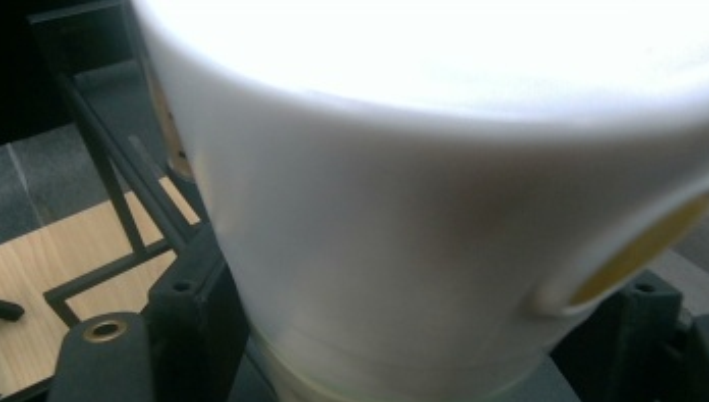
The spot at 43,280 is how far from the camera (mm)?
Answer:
518 mm
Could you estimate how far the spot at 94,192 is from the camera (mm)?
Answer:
1395 mm
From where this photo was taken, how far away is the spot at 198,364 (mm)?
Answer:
73 mm
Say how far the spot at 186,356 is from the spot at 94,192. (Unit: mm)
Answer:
1545 mm
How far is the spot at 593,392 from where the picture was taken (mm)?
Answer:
78 mm
